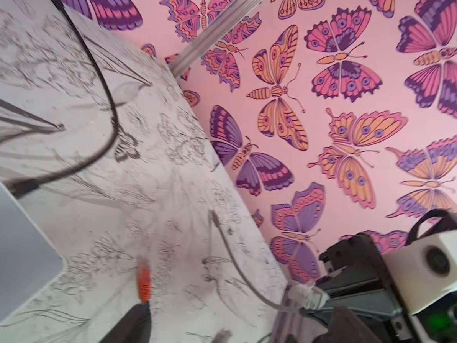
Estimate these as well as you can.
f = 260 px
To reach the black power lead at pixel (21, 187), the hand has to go left.
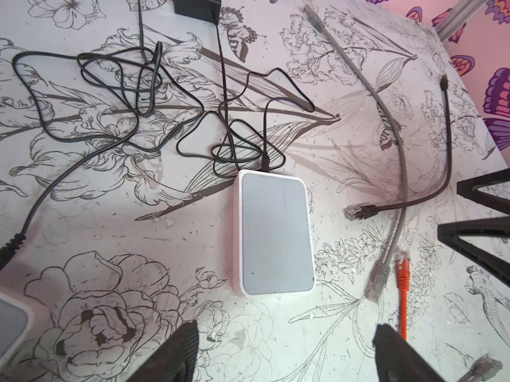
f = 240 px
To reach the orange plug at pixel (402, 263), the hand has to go right.
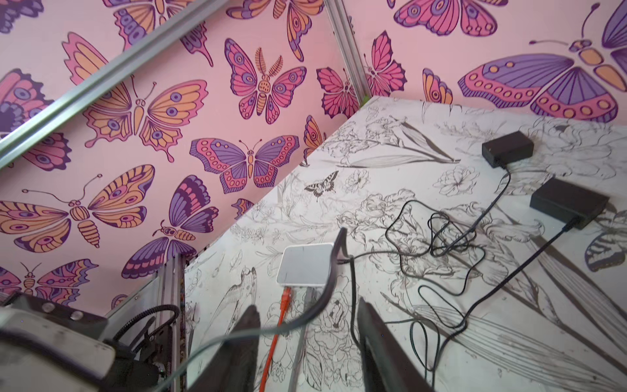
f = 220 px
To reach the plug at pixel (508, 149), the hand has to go right.
